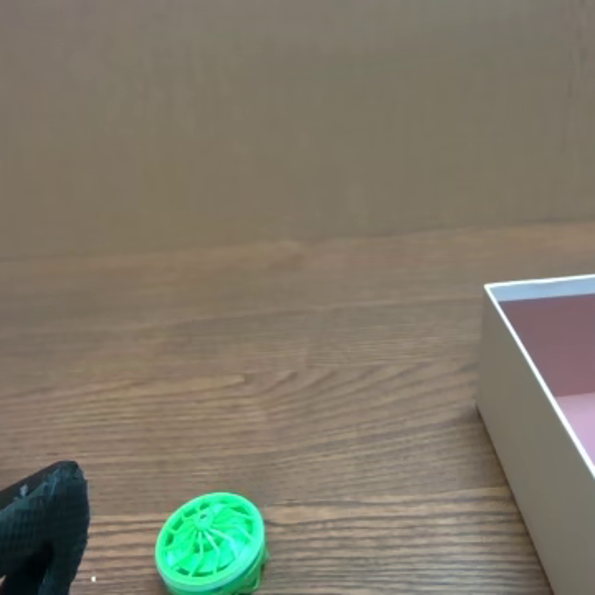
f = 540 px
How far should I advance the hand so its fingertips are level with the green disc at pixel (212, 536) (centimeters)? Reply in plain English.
For the fingertips to be even with the green disc at pixel (212, 536), the arm must advance 10.5 centimeters.
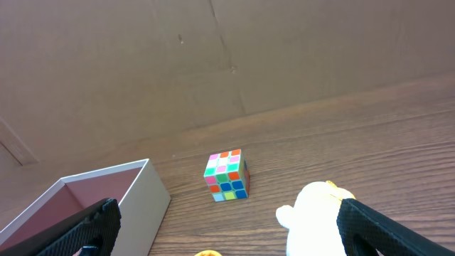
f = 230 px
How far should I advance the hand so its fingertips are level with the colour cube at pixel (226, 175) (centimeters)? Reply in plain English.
For the fingertips to be even with the colour cube at pixel (226, 175), the arm must advance 21.0 centimeters.
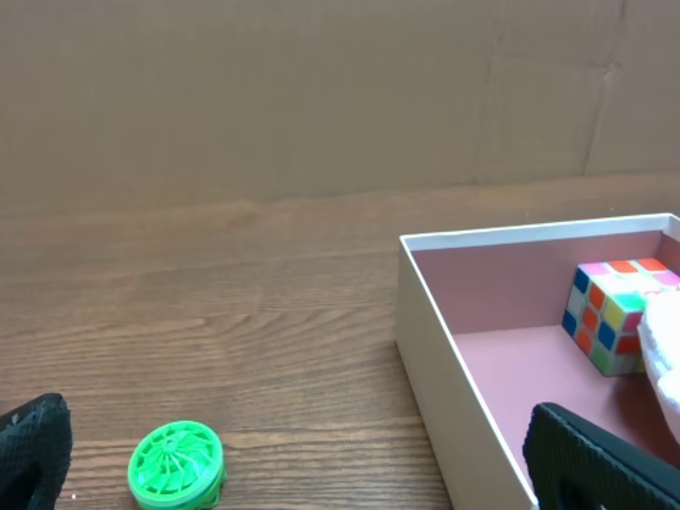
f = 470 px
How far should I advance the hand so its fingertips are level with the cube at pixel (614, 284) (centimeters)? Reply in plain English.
For the fingertips to be even with the cube at pixel (614, 284), the arm must advance 19.9 centimeters.
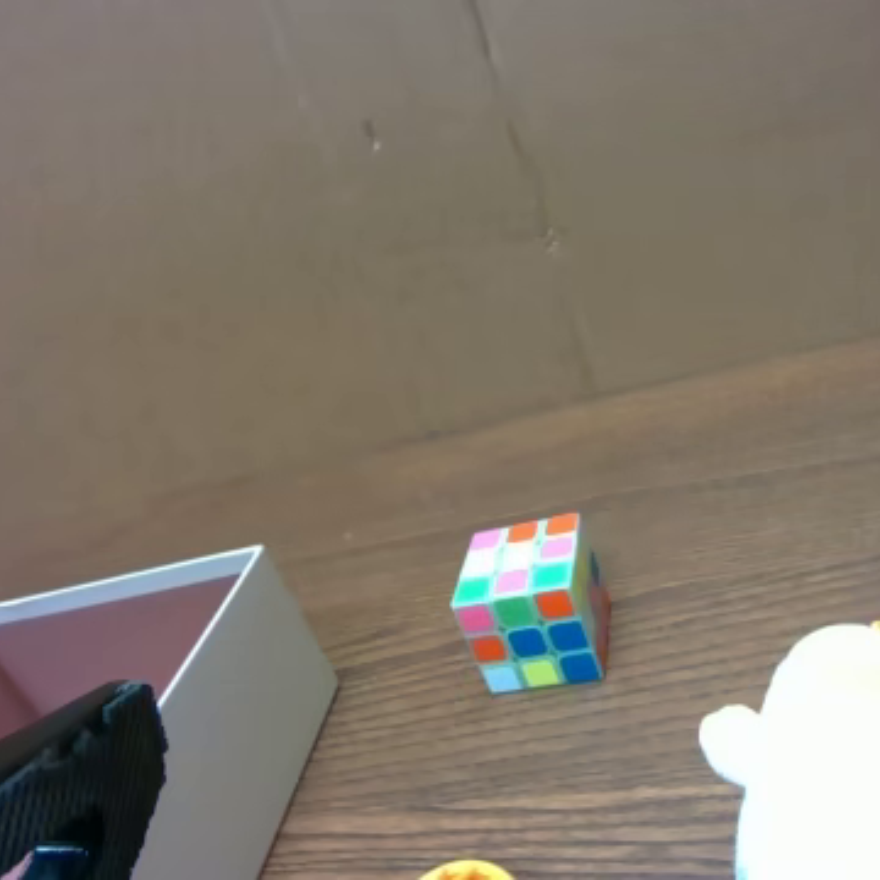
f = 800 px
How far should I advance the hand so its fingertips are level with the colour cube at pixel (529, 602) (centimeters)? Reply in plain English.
For the fingertips to be even with the colour cube at pixel (529, 602), the arm must advance 21.0 centimeters.
